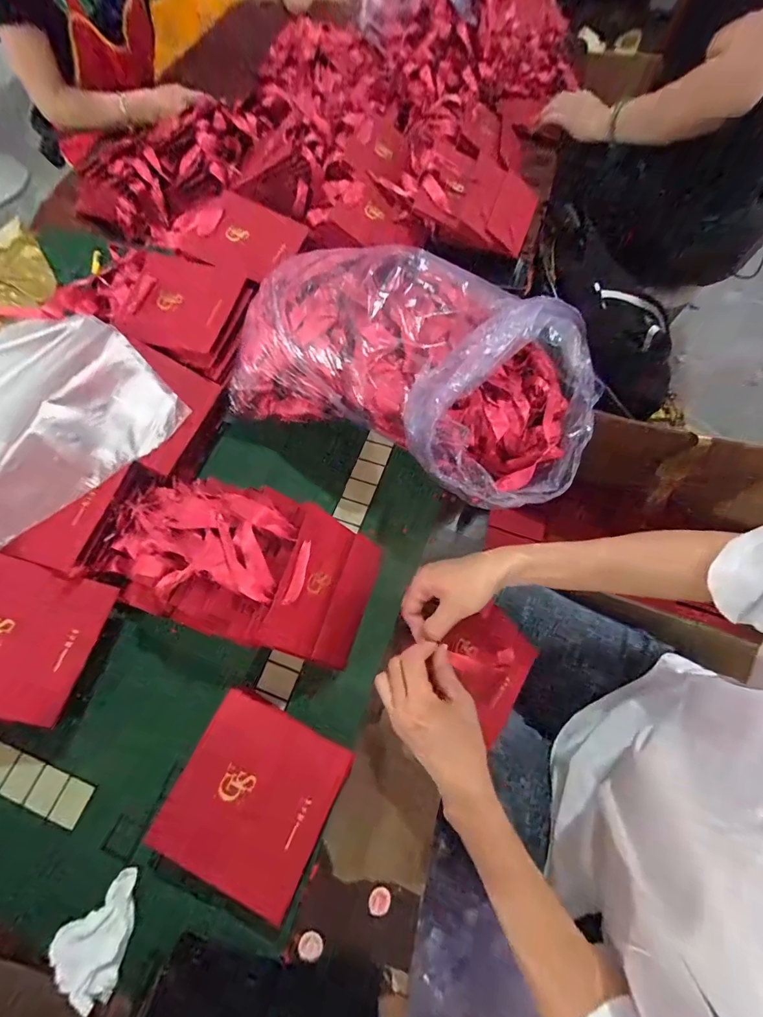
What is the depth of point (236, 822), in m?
0.376
